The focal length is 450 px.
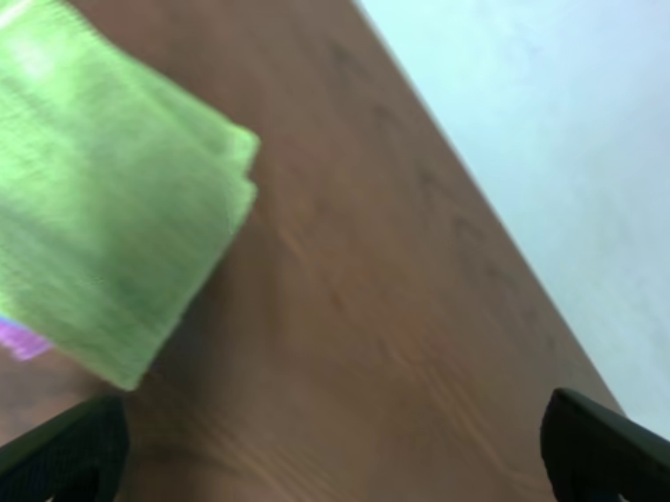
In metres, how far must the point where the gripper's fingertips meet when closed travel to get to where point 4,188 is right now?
0.180

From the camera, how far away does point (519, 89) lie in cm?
62.5

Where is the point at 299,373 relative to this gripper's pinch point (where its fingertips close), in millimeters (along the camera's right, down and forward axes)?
(-31, 80, 329)

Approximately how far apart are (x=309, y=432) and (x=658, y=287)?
68.0cm

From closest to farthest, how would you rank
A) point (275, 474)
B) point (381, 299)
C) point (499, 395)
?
point (275, 474), point (381, 299), point (499, 395)

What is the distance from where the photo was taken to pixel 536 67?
59.8cm

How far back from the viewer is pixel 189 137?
26.3 centimetres

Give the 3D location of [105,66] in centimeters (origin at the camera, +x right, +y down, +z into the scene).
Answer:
(-11.8, -9.5, 22.9)

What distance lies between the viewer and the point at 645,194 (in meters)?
0.666

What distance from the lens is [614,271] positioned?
2.550 feet

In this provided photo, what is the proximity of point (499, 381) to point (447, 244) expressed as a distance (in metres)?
0.219

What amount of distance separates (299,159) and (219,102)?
0.323 ft

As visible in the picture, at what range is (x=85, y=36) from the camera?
221mm

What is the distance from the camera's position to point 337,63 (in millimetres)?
539

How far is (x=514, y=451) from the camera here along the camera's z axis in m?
0.661

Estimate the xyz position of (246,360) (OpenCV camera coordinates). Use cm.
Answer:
(-7.6, 9.4, 38.7)

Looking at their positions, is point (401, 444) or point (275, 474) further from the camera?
point (401, 444)

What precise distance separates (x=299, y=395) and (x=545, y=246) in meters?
0.564

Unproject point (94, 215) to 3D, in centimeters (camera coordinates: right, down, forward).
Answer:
(-11.7, -1.7, 21.7)

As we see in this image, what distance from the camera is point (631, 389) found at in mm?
983

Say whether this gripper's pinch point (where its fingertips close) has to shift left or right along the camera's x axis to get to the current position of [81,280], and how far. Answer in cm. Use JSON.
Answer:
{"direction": "left", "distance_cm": 11.4}

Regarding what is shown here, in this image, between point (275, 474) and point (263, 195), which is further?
point (263, 195)

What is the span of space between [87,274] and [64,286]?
0.040ft

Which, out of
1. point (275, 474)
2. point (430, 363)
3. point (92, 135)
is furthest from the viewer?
point (430, 363)

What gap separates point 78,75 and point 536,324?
0.766 metres

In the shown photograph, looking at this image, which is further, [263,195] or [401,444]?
[401,444]

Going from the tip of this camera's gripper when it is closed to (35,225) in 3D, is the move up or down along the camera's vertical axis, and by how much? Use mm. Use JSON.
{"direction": "up", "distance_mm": 45}
